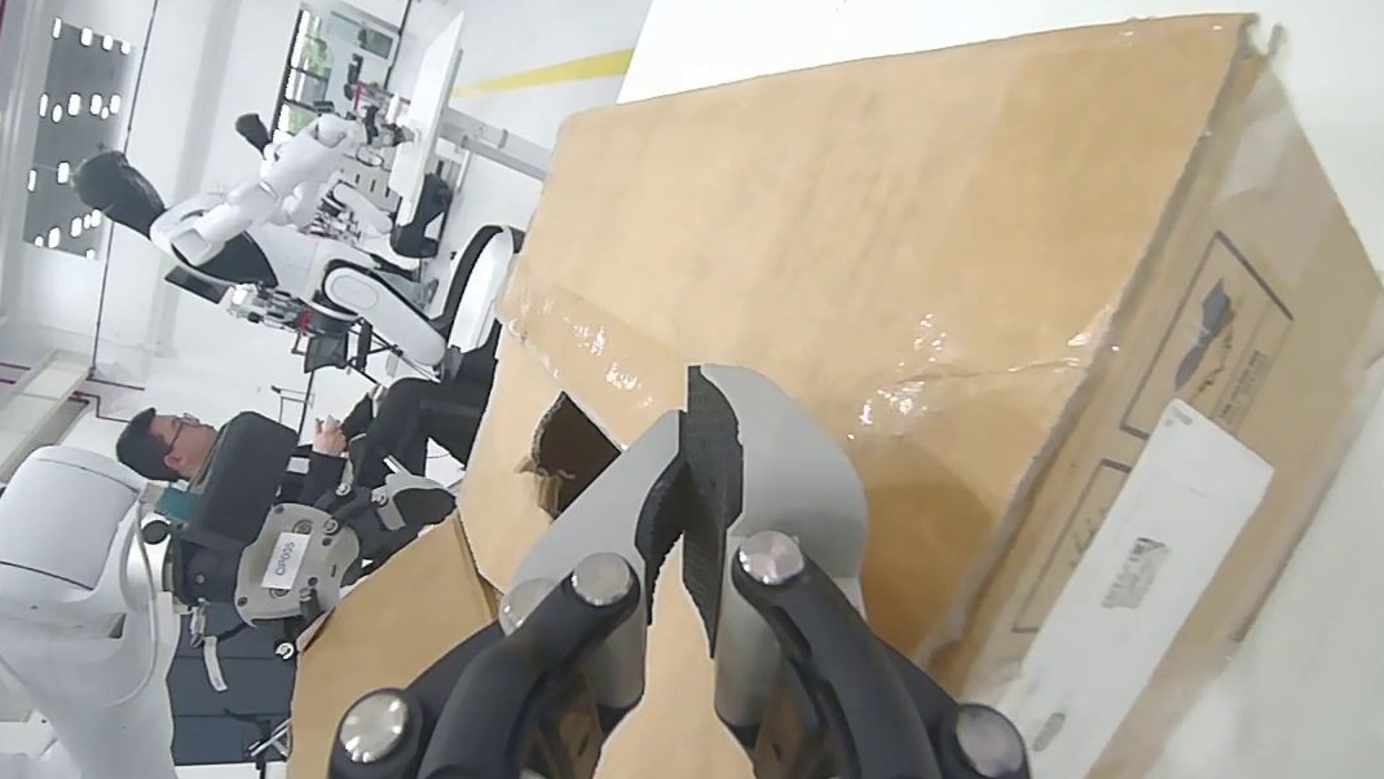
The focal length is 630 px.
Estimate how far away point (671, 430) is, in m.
0.12
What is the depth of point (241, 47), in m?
5.62
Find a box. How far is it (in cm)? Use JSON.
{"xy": [1025, 269], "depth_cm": 11.0}
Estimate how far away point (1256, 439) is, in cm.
13.3
